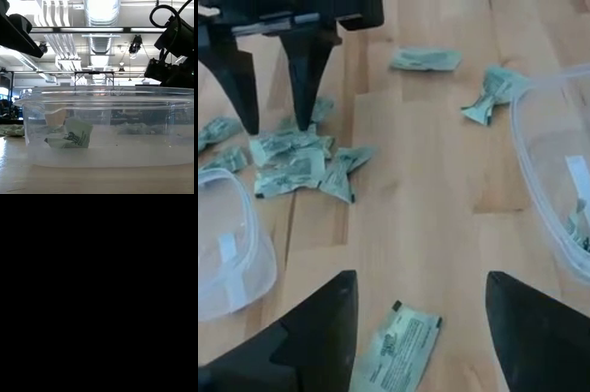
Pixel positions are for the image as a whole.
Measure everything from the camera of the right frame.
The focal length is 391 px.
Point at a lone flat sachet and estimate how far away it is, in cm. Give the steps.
Position in the image: (399, 353)
Opposite edges: (368, 346), (425, 370)
Size in the image = sqrt((425 - 368)^2 + (370 - 346)^2) = 62 px
Physical size ≈ 3.5 cm
Depth = focal length * physical size / size in the image = 391 * 3.5 / 62 = 22.1 cm
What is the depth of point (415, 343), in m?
0.22
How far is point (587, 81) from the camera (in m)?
0.31
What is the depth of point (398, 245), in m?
0.26
